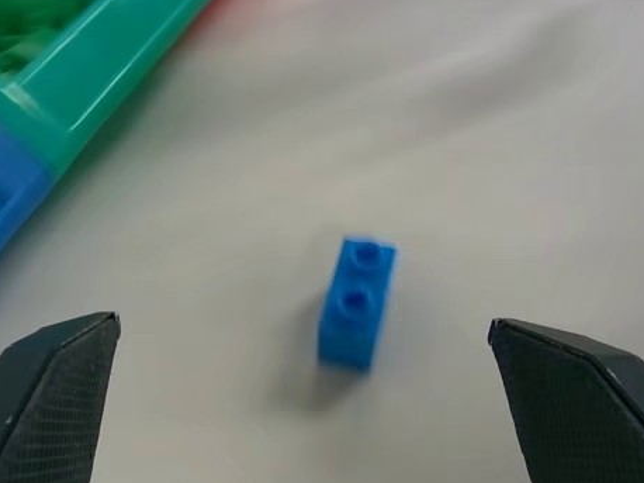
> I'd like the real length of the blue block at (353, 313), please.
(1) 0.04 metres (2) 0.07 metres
1
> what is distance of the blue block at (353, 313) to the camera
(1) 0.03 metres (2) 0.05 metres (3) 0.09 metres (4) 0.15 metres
4
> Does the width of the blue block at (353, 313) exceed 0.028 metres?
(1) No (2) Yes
1
